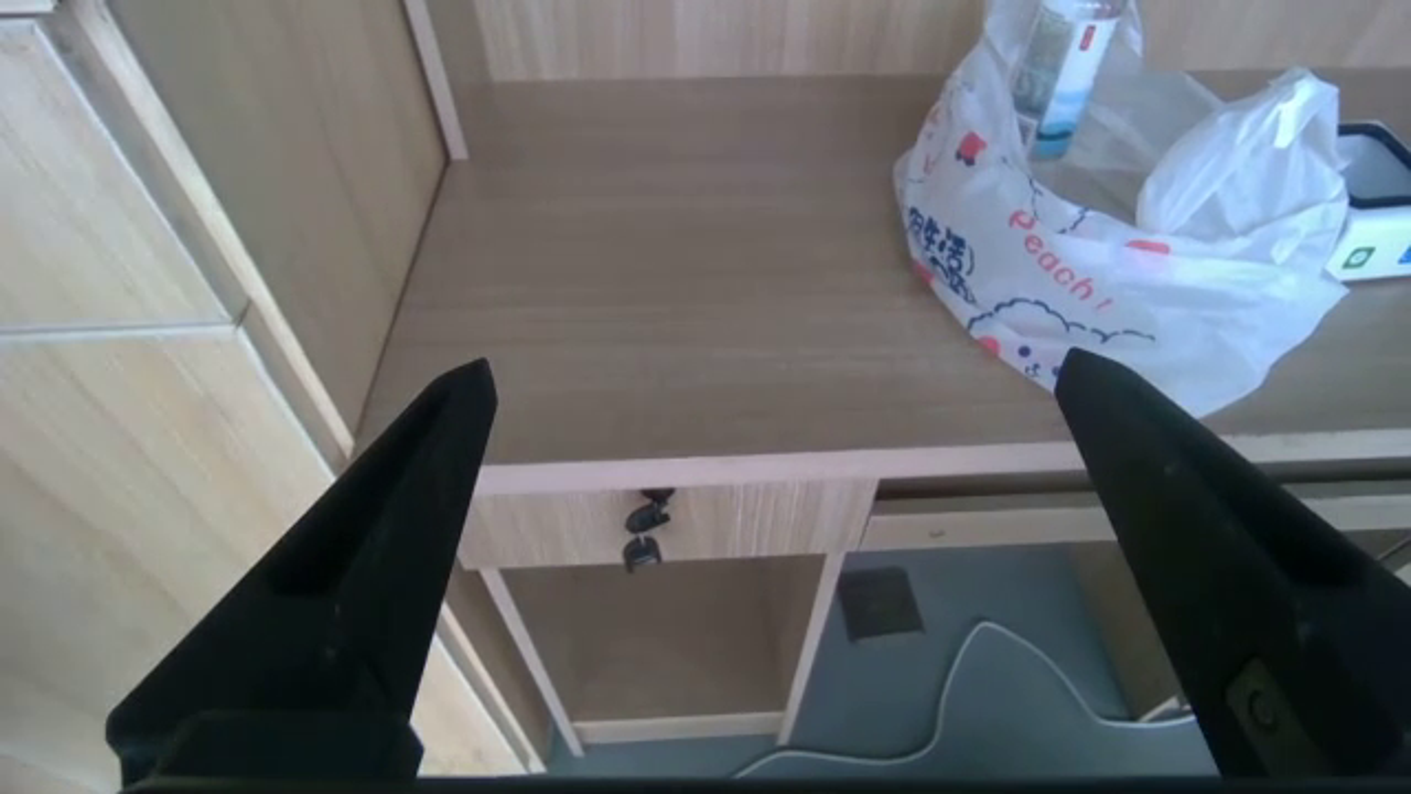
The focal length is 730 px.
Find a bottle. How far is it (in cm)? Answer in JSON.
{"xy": [1070, 58], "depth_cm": 49.3}
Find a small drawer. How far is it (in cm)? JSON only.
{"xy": [766, 519], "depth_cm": 50.1}
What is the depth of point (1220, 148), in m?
0.380
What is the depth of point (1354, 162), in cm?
52.4
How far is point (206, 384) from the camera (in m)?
0.362
